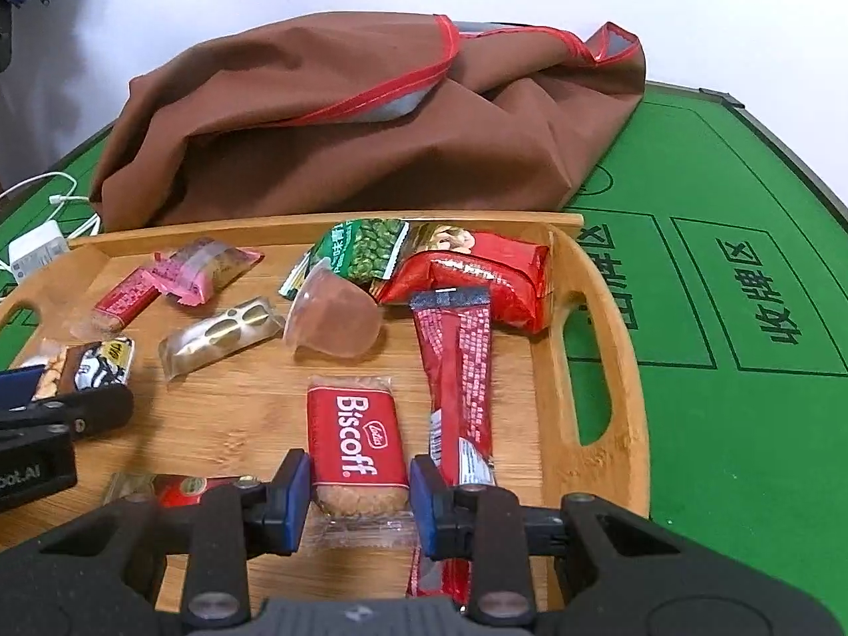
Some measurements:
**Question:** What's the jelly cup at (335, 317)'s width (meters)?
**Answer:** Best guess: 0.042 m.

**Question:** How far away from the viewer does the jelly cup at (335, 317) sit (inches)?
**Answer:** It's about 8.9 in away.

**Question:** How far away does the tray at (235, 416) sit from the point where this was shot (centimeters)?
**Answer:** The tray at (235, 416) sits about 22.3 cm away.

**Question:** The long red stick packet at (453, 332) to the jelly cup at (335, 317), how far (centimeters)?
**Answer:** They're about 5.4 cm apart.

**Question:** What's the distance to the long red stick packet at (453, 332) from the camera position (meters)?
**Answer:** That's 0.206 m.

